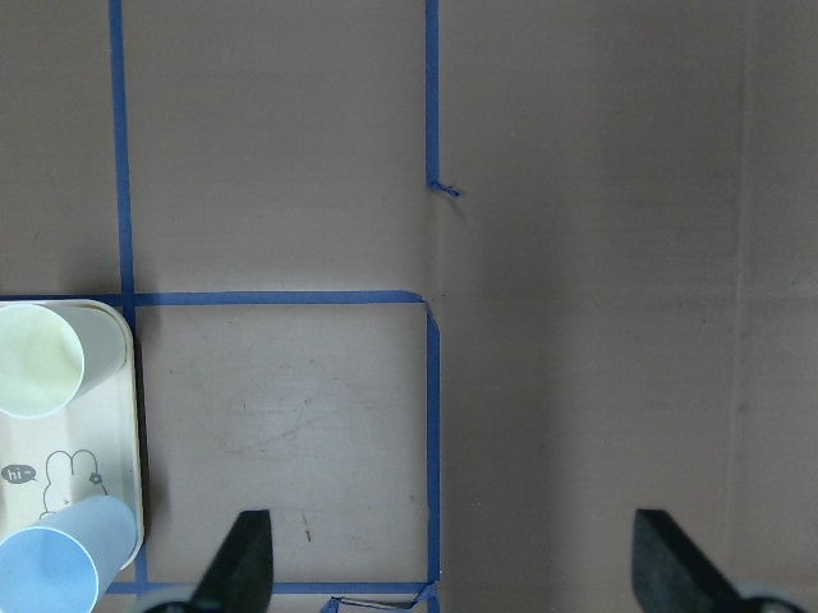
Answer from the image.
**How far does the light blue IKEA cup at (60, 562) sit to either side of the jaws?**
28.2 centimetres left

**Along the line the hand is pointing, how far ahead of the fingertips does the light blue IKEA cup at (60, 562) lie?**
27.5 centimetres

